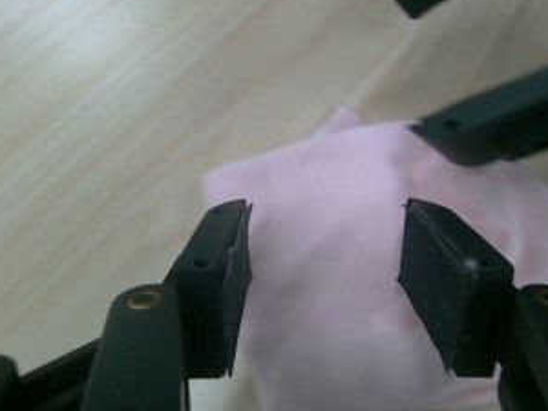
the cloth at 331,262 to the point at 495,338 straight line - 2.2 inches
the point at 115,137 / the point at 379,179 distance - 4.0 inches
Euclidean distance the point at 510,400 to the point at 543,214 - 3.7 inches
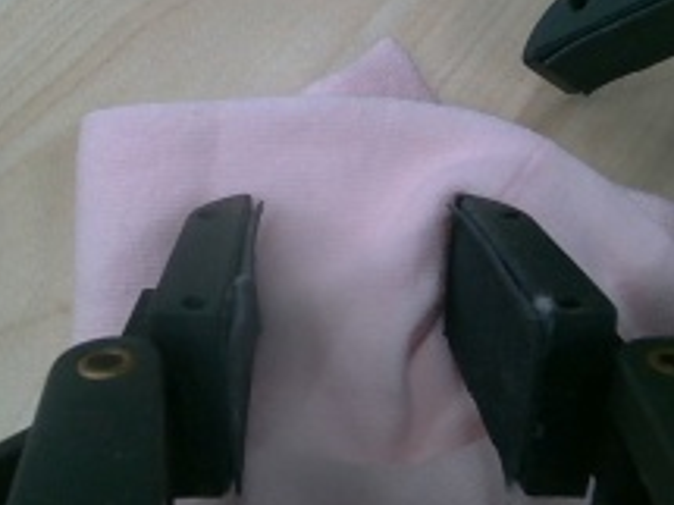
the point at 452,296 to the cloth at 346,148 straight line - 1.0 inches
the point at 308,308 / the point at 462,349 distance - 0.8 inches
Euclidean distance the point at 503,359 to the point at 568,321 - 0.4 inches
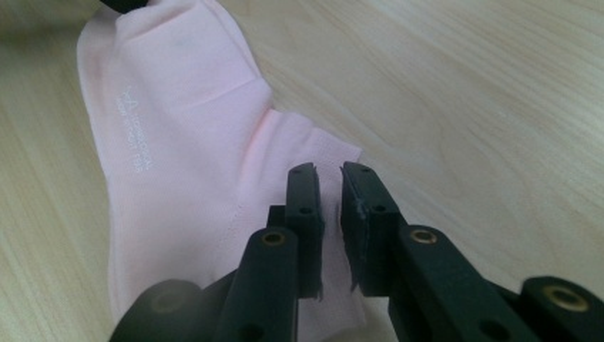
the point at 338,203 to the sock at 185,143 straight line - 2.5 inches
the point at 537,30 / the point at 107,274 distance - 8.9 inches
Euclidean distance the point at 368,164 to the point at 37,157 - 5.9 inches
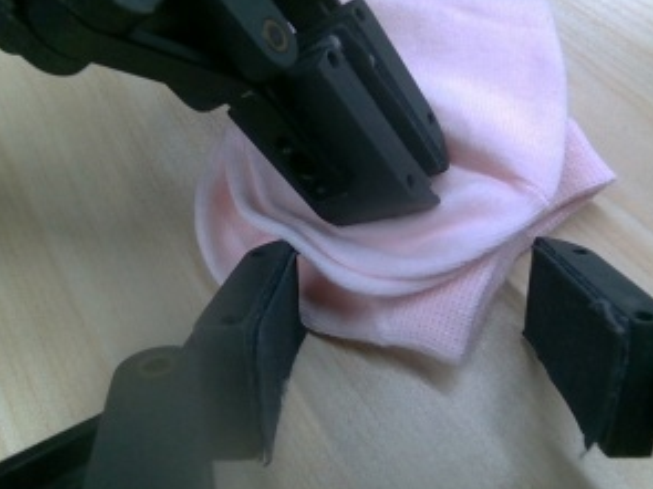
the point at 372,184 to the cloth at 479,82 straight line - 1.7 inches
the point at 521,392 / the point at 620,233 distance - 2.0 inches
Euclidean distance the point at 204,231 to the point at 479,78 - 2.9 inches
